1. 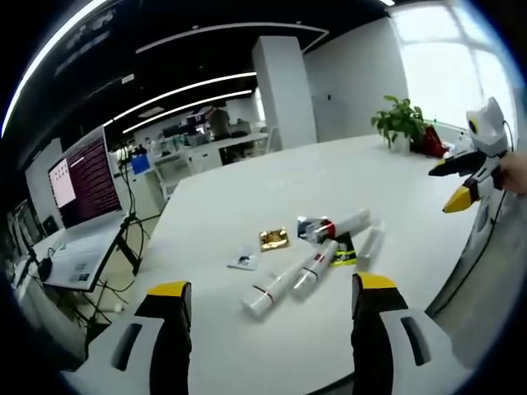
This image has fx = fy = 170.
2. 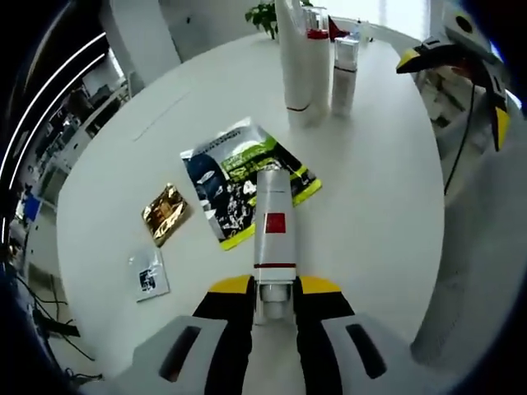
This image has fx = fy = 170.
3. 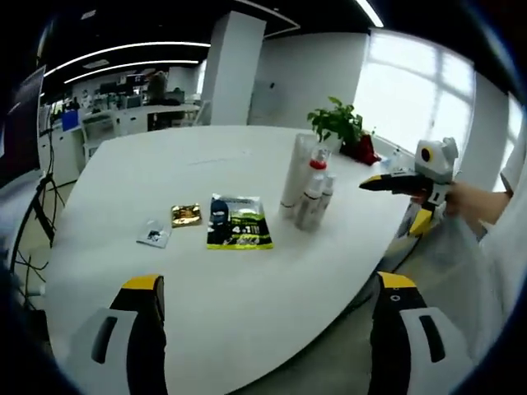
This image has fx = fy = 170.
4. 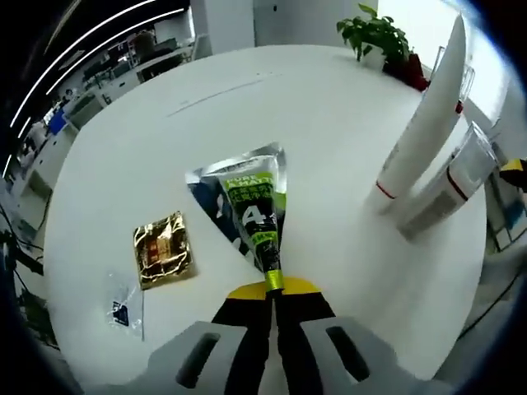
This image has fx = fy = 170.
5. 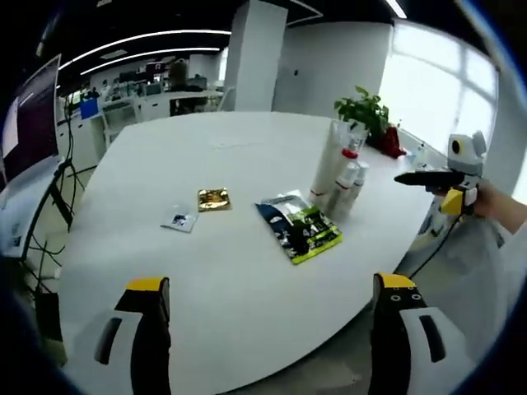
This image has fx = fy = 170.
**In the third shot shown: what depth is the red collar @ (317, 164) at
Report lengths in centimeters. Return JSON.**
{"result_cm": 34.9}

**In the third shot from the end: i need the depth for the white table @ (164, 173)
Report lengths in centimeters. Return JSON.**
{"result_cm": 46.1}

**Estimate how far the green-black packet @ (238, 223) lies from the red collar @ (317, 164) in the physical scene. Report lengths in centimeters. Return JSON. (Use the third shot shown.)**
{"result_cm": 20.0}

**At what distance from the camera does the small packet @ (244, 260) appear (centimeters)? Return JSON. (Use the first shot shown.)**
{"result_cm": 34.6}

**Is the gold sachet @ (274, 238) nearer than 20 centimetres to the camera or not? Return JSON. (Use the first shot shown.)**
{"result": false}

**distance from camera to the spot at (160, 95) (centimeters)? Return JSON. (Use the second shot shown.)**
{"result_cm": 44.5}

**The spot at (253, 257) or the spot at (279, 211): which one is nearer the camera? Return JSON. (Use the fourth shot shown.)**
{"result": "spot at (253, 257)"}

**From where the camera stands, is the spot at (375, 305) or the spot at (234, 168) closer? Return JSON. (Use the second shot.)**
{"result": "spot at (375, 305)"}

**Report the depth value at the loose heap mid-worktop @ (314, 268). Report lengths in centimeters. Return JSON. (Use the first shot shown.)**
{"result_cm": 25.9}

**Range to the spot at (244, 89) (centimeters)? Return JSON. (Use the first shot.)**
{"result_cm": 495.4}

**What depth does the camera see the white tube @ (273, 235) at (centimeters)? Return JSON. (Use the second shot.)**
{"result_cm": 11.6}

